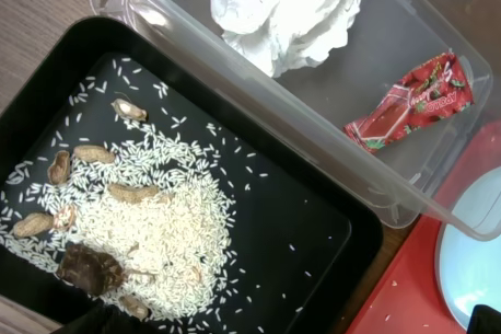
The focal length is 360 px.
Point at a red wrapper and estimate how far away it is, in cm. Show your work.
Position in the image: (430, 94)
Edges: (395, 84), (417, 129)
Span in pixels = sqrt((417 - 395)**2 + (129 - 84)**2) = 50 px
Actual span ~ 4.3 cm
Distance = focal length * actual span / span in pixels = 360 * 4.3 / 50 = 31.0 cm
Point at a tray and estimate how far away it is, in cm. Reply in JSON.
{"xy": [305, 230], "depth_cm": 31.5}
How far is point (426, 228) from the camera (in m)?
0.35
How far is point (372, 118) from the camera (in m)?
0.30
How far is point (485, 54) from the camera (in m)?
0.33
